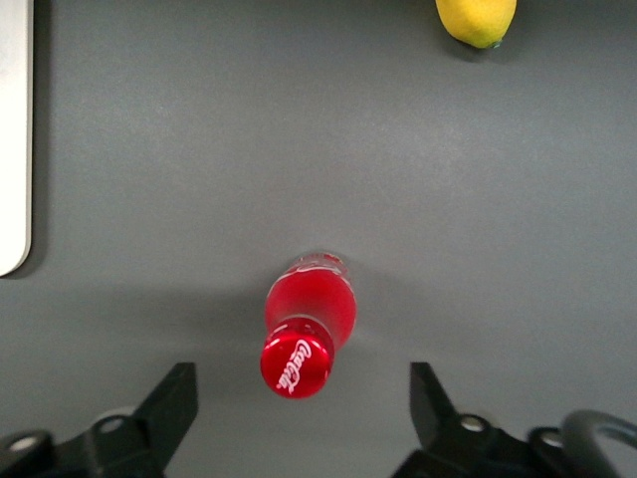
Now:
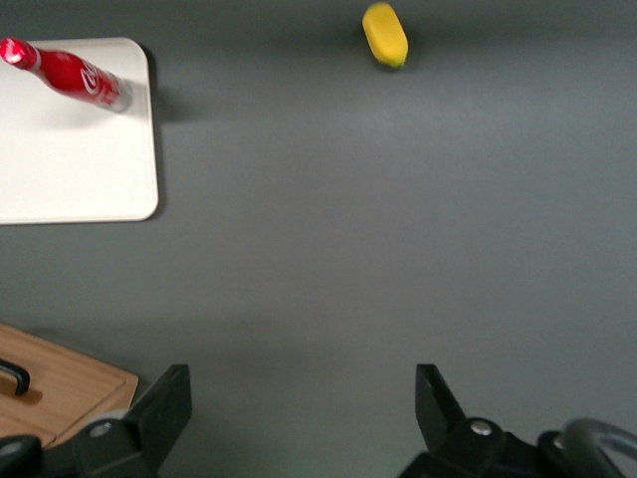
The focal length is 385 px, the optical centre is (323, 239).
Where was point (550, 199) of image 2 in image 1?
out of view
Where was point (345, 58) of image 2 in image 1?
[391, 25]
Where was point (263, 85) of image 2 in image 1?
[238, 58]
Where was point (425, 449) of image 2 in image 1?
on the gripper
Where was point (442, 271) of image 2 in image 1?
[526, 419]
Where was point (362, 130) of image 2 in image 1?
[409, 157]
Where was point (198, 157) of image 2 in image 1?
[110, 175]
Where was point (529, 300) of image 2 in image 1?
out of view
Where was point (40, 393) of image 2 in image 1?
out of view
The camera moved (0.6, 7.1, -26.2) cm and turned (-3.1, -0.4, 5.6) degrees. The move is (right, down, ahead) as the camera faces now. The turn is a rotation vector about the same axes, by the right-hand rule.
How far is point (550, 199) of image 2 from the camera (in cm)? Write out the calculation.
Match in image 1: out of view, so can't triangulate
Depth by eye ≈ 58.3 cm
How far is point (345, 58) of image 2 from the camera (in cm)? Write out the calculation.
Match in image 1: (391, 25)
Lens distortion: small
Without the rotation = (391, 25) rotated by (3.1, 0.4, -5.6) degrees = (373, -9)
Shift in y = -9 − 58 = -67 px
Pixels from centre = -9 − 239 = -248 px
Depth = (focal length × move down − pixels from centre × move ahead) ÷ shift = (385 × 7.1 − (-248) × (-26.2)) ÷ (-67) = (2733.5 − 6497.6) ÷ (-67) = -3764.1 ÷ (-67) = 56.2 cm
